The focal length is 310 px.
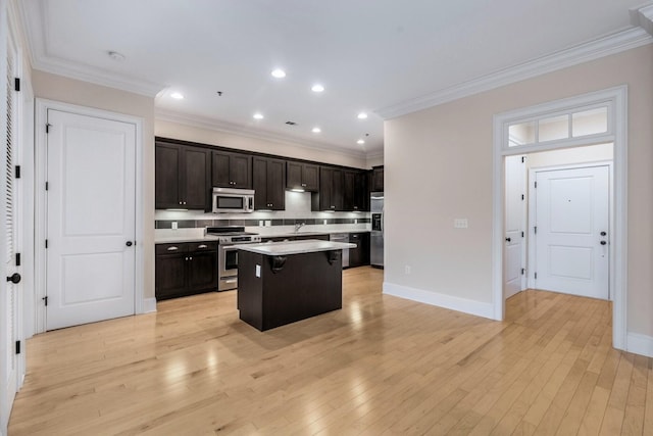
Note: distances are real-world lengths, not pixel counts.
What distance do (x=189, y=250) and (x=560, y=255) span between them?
6018mm

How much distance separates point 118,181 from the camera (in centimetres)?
386

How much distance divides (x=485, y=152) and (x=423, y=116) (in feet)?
3.59

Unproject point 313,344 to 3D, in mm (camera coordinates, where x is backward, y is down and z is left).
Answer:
(-3102, 1257, 127)

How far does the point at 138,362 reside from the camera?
2736 millimetres

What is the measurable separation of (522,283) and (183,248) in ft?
18.5

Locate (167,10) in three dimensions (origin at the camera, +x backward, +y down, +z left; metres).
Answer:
(-2.60, -1.73, 1.32)

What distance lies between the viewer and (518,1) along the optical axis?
97.6 inches

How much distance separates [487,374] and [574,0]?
3057 mm

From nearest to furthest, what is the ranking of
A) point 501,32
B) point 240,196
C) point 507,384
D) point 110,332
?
point 507,384, point 501,32, point 110,332, point 240,196

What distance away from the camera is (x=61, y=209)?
139 inches

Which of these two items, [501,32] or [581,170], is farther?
[581,170]

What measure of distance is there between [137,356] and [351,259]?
511 cm

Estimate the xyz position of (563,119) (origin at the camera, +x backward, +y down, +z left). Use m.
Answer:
(-3.41, -1.07, -2.59)

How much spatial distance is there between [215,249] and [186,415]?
11.1 feet

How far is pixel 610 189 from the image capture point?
4.64 m

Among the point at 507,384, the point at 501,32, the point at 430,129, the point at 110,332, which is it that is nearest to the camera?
the point at 507,384

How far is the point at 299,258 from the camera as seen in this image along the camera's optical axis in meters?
3.76

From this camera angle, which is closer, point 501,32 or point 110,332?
point 501,32

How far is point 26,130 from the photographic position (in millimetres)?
3262

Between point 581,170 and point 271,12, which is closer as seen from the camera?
point 271,12

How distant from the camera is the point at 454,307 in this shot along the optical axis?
13.9 feet

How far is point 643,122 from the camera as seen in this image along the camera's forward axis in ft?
9.45
